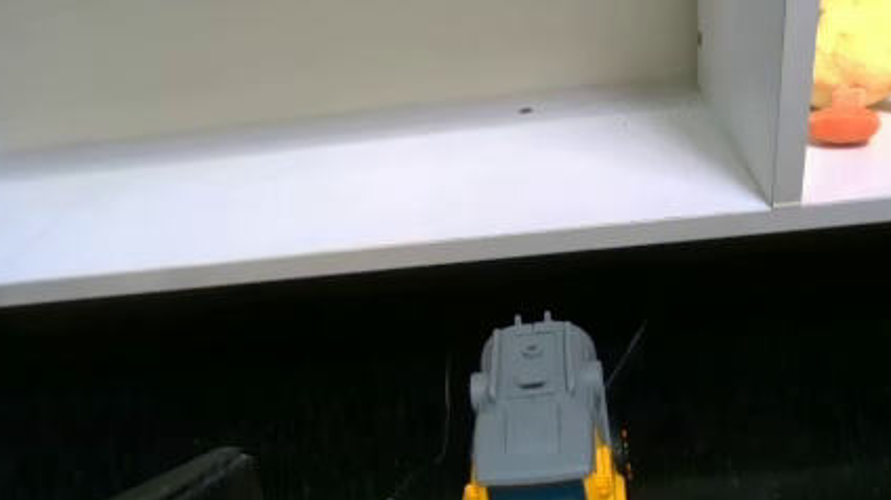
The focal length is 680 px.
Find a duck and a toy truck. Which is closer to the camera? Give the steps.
Duck: pixel (868, 24), depth ≈ 32.7 cm
Toy truck: pixel (547, 496), depth ≈ 22.0 cm
Depths: 22.0 < 32.7
Closer to the camera: toy truck
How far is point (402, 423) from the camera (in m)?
0.342
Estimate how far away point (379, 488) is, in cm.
30.7
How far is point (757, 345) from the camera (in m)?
0.361
